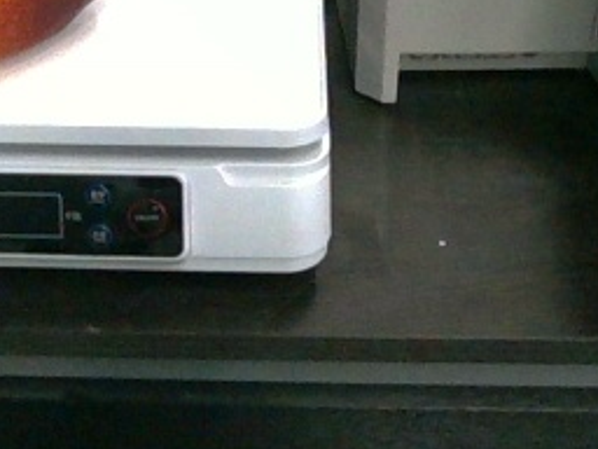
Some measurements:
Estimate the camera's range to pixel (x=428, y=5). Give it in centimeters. 53.3
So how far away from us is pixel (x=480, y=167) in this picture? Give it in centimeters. 52.2
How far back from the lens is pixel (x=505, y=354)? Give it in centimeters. 41.9
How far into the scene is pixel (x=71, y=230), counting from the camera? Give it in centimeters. 39.5
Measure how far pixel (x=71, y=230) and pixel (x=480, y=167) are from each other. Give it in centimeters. 23.4
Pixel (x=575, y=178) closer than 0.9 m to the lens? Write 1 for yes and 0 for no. 1
